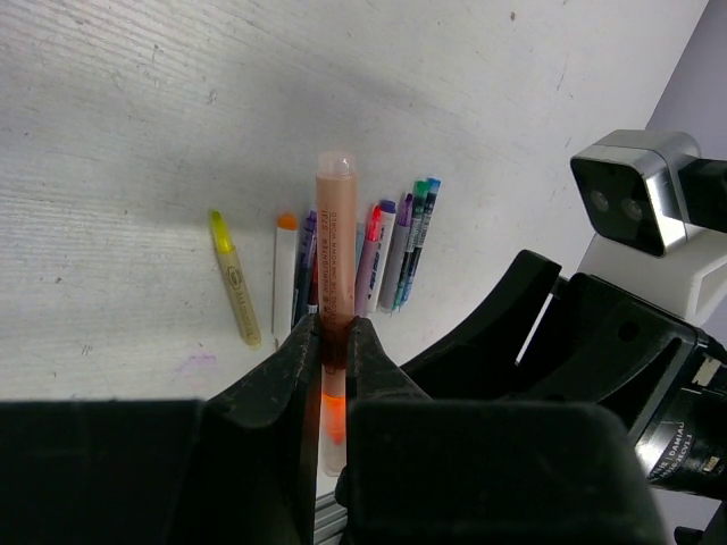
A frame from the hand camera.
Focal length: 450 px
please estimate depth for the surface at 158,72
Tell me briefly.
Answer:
About 0.206m.
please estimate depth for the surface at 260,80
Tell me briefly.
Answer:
About 0.239m.
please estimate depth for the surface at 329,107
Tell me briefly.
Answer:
About 0.274m.
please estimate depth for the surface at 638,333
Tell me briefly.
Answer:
About 0.138m.
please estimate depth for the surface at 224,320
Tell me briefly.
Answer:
About 0.292m.
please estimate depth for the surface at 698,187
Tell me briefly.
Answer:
About 0.149m.
